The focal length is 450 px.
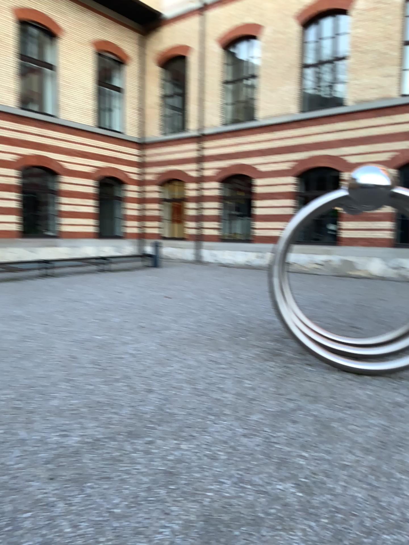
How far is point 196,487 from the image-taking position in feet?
8.76

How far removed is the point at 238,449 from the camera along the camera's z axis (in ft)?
10.2

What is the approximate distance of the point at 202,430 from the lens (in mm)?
3381

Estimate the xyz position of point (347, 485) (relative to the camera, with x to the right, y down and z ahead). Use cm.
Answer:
(87, 132, 272)

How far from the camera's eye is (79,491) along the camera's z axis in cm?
260

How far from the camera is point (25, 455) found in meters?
2.97

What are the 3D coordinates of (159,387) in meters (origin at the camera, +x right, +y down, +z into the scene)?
(-0.41, 1.13, 4.22)

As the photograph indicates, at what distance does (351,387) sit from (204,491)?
223cm

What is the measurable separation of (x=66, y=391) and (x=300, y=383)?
2.24 m

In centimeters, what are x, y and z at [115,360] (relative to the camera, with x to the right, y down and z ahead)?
(-97, 102, 494)

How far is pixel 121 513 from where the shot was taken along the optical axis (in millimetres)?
2434

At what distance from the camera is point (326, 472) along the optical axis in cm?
285

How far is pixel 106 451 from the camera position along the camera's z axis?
3039 mm

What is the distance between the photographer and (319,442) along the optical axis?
3.23 meters
